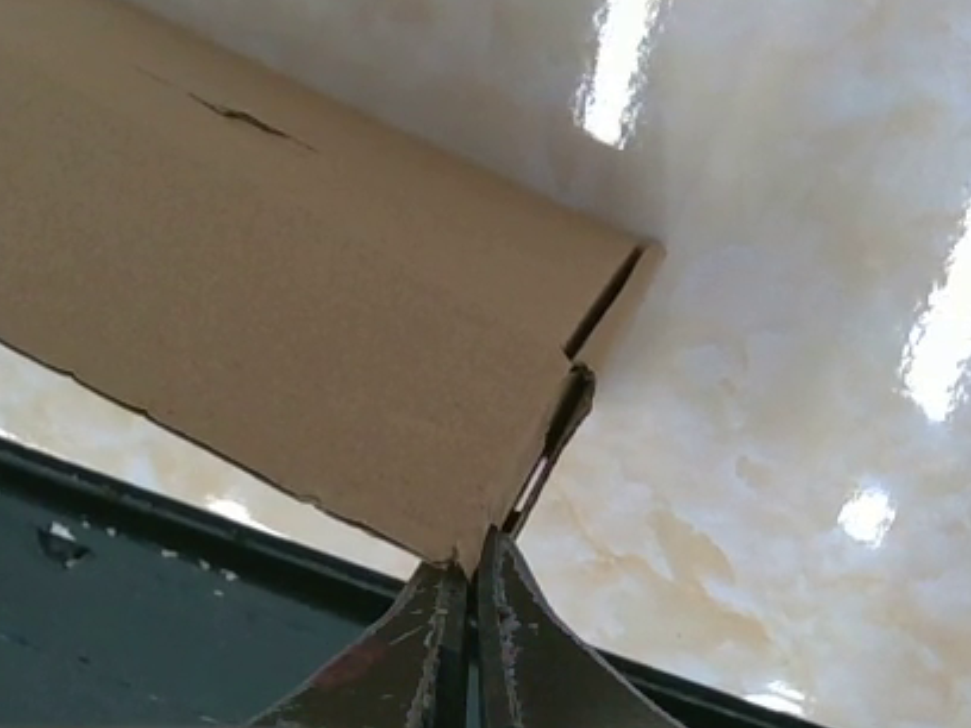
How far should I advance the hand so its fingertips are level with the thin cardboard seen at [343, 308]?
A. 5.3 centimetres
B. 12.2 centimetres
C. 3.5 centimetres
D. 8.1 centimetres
C
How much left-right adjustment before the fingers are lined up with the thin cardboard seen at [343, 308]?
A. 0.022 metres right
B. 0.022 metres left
B
